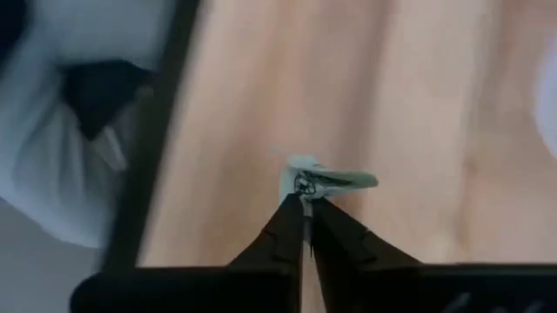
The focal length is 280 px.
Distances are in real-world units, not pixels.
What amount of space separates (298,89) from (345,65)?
0.025m

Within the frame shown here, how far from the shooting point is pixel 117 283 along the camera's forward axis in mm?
34

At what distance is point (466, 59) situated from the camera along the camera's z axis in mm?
124

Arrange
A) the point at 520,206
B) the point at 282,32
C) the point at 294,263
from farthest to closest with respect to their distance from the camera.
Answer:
the point at 282,32
the point at 520,206
the point at 294,263

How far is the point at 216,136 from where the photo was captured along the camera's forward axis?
14.1cm

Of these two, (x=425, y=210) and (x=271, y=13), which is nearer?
(x=425, y=210)

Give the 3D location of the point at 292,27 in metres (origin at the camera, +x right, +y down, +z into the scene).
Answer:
(0.005, -0.067, 0.143)

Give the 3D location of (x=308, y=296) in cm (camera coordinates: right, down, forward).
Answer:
(1.1, 5.9, 11.9)

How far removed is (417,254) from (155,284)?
0.109 meters

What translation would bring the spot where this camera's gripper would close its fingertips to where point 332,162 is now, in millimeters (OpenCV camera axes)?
(12, -17, 18)

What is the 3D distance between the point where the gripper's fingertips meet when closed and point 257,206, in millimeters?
31

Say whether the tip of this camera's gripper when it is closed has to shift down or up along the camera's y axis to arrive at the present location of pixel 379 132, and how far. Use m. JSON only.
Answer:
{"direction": "up", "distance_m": 0.030}

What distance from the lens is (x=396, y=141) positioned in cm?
12.4

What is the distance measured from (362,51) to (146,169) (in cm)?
12.3

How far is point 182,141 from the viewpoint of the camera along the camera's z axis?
0.143 m

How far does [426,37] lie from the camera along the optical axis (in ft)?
0.425

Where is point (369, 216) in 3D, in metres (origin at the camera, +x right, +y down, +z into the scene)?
(0.037, 0.025, 0.120)

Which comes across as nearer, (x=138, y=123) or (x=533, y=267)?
(x=533, y=267)

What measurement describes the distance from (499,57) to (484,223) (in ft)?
0.238

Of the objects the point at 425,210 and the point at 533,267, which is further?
the point at 425,210

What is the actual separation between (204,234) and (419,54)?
131 mm

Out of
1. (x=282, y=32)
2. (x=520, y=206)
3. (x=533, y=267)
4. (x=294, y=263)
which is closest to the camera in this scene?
(x=533, y=267)

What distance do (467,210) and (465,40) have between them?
0.250 feet

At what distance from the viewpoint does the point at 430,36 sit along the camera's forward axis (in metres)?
0.129

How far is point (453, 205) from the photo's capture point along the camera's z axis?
115 millimetres

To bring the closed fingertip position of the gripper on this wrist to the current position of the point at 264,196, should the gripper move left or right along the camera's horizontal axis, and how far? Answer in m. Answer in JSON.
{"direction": "left", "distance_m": 0.019}

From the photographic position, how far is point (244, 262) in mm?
58
